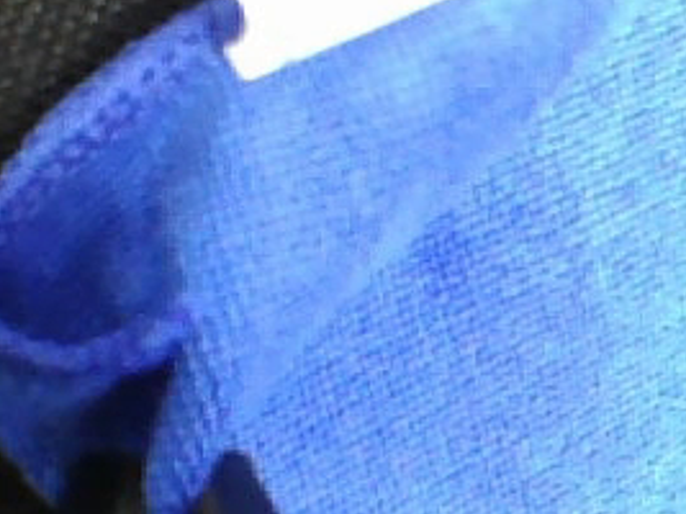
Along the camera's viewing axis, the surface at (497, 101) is 0.132 m out.
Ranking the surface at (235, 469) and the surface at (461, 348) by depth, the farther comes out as the surface at (461, 348).
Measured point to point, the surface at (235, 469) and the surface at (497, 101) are 0.047 m apart.
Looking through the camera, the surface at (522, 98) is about 0.134 m away.
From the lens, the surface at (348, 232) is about 0.125 m away.
